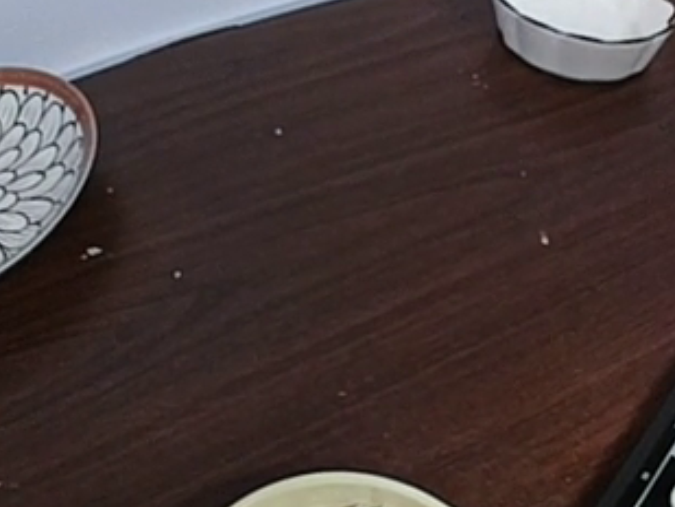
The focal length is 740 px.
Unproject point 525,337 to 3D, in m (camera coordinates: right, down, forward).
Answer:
(0.093, 0.042, 0.355)

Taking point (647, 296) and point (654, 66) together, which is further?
point (654, 66)

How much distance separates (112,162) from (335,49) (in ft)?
0.60

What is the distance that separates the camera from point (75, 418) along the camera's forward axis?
0.33m

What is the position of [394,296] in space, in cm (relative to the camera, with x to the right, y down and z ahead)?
(2.9, 2.2, 37.4)

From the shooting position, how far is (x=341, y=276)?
1.259ft

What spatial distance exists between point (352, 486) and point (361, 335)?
0.328ft

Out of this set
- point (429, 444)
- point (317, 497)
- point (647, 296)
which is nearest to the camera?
point (317, 497)

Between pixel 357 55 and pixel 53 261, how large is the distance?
0.836 feet

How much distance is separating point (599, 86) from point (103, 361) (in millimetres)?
372

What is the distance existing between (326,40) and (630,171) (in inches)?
9.46

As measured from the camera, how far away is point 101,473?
1.034ft

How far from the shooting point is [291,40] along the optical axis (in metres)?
0.53

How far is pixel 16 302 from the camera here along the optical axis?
14.97 inches

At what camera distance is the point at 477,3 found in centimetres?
56.4

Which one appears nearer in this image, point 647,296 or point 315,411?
point 315,411

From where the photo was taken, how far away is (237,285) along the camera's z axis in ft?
1.25

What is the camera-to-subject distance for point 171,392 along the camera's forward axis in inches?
13.48

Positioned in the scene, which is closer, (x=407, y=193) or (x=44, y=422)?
(x=44, y=422)

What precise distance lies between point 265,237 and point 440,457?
0.16 metres

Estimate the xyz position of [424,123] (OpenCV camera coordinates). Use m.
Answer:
(0.055, -0.083, 0.464)

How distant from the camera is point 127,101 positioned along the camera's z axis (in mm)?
492

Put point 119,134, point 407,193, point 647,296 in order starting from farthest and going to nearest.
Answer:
point 119,134
point 407,193
point 647,296
